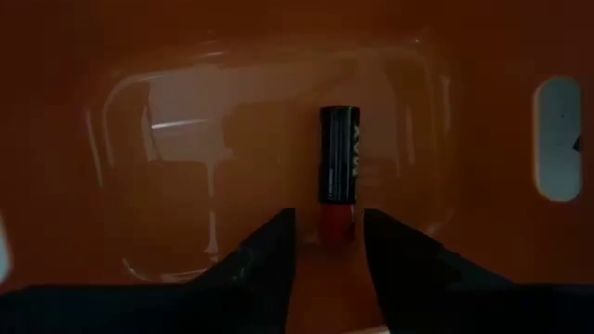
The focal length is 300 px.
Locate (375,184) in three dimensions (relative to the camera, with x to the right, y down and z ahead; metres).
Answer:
(0.029, 0.006, 0.117)

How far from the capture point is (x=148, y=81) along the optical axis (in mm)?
106

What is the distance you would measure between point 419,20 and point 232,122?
0.245 feet

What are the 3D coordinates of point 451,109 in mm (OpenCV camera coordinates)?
(56, -22, 111)

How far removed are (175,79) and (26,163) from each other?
5.0cm

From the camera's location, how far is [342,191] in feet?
0.350

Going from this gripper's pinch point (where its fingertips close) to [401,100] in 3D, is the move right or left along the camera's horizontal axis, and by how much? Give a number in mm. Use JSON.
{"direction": "right", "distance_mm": 27}

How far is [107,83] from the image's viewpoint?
10.2 centimetres

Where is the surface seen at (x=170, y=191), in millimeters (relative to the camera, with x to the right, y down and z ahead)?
(-48, 9, 110)

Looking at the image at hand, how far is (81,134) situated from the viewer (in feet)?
0.328

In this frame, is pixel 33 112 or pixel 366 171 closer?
pixel 33 112

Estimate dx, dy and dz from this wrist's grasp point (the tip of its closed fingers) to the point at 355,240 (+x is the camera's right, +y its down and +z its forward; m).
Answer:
(0.011, 0.009, 0.007)

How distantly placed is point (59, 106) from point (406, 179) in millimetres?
121

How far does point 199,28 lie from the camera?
0.098 metres

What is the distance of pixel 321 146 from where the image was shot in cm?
10.9

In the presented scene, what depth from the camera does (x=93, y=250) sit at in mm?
102

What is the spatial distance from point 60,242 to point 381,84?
11.8 centimetres

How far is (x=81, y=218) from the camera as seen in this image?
0.099 metres

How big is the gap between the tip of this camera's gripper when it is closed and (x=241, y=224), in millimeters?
33

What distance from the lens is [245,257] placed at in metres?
0.067

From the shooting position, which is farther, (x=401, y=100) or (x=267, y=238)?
(x=401, y=100)

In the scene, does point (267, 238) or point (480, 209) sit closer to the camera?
point (267, 238)

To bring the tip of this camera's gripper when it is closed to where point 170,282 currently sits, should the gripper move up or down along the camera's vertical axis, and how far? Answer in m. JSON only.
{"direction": "down", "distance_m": 0.024}

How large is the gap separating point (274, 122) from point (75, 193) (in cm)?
7.0
